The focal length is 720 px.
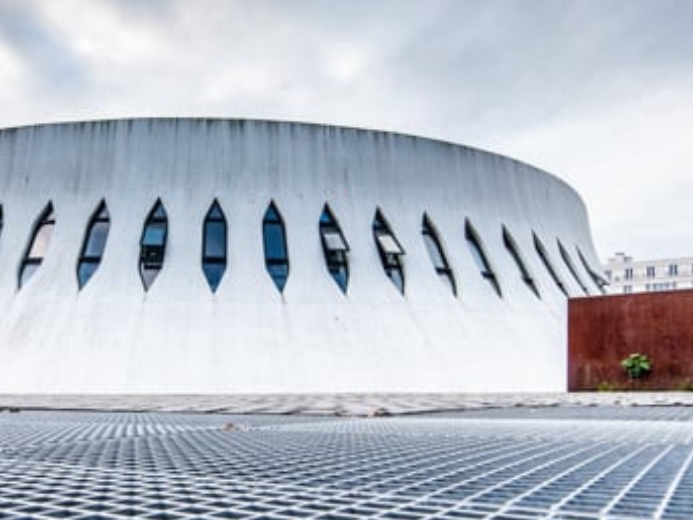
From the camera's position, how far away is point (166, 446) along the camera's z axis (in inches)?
218

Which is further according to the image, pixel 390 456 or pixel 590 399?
pixel 590 399

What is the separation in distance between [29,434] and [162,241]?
20015mm

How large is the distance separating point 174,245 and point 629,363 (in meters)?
15.1

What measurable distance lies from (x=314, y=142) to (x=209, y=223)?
16.8ft

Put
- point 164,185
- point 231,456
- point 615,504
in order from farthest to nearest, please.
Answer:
point 164,185, point 231,456, point 615,504

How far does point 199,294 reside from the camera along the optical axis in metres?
24.7

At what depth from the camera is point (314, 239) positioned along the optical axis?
2674 centimetres

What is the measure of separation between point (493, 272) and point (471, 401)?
1424 centimetres

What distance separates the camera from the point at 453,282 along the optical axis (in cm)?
2888

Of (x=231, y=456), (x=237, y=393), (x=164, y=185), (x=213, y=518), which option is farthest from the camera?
(x=164, y=185)

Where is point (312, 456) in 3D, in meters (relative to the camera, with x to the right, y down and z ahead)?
(-0.26, 1.34, 4.86)

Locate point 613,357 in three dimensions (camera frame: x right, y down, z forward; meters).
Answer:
(7.85, 3.04, 23.57)

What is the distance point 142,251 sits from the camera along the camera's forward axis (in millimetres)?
25667

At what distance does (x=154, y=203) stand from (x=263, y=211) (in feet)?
13.4

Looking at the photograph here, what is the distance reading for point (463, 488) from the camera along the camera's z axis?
3.53 metres

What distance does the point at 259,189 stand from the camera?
89.3 ft

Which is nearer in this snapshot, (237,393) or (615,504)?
(615,504)

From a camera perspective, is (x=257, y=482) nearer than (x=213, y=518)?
No

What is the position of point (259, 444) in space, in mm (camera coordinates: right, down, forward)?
(-732, 1500, 5733)

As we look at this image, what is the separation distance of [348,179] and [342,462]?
2432cm

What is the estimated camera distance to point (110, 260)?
25.0 m

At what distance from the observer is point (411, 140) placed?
29.9m
